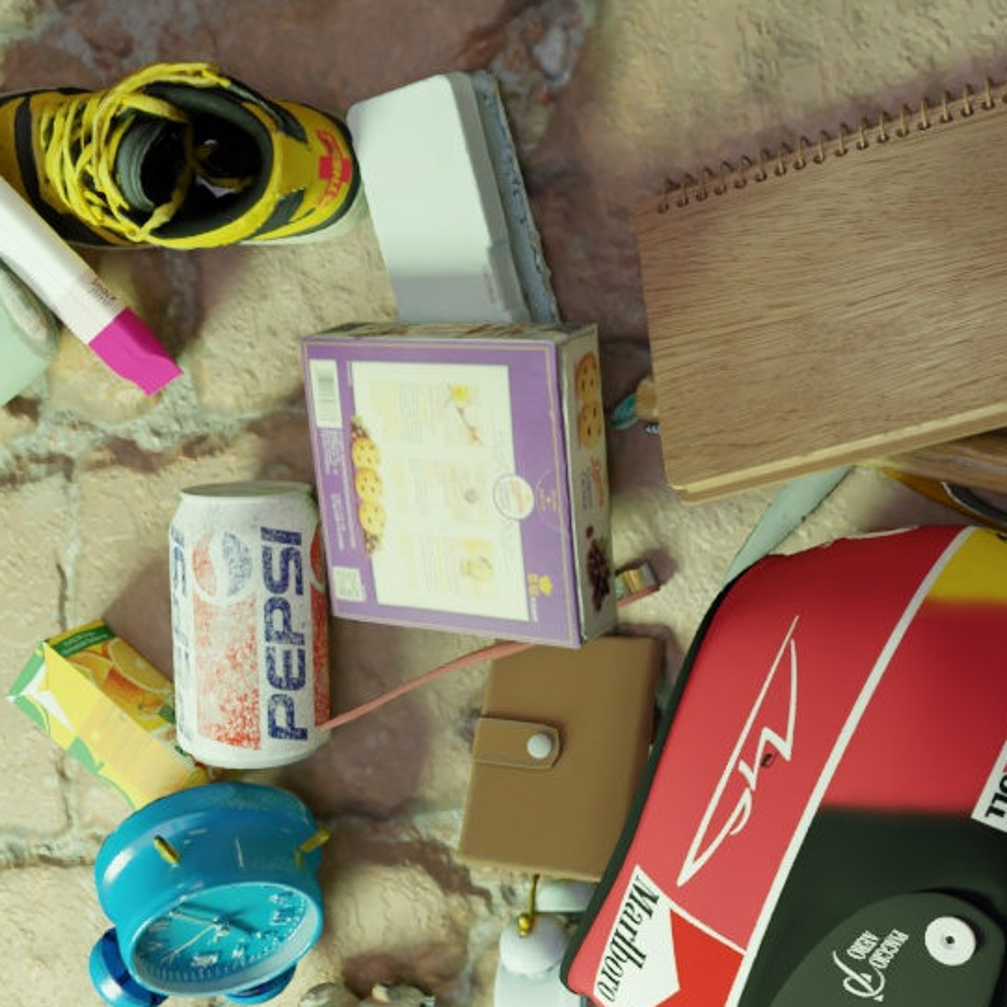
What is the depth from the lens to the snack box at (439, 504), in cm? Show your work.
Edge pixels: (458, 325), (458, 633)
Actual size across the view ≈ 14.5 cm
Size in the image = 633 − 325 = 308 px
Focal length ≈ 1710 px
Distance = focal length × actual size ÷ size in the image = 1710 × 14.5 ÷ 308 = 80.5 cm
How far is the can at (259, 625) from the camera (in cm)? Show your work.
Edge pixels: (245, 481), (255, 768)
Actual size across the view ≈ 14.6 cm
Size in the image = √((255 − 245)² + (768 − 481)²) = 287 px
Distance = focal length × actual size ÷ size in the image = 1710 × 14.6 ÷ 287 = 87.0 cm
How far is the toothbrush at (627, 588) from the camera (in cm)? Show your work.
Edge pixels: (320, 725), (656, 573)
Actual size across the view ≈ 18.2 cm
Size in the image = √((656 − 320)² + (725 − 573)²) = 369 px
Distance = focal length × actual size ÷ size in the image = 1710 × 18.2 ÷ 369 = 84.3 cm
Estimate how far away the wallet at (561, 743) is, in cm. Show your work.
Edge pixels: (606, 635), (565, 878)
Actual size across the view ≈ 12.0 cm
Size in the image = √((606 − 565)² + (878 − 635)²) = 246 px
Distance = focal length × actual size ÷ size in the image = 1710 × 12.0 ÷ 246 = 83.4 cm
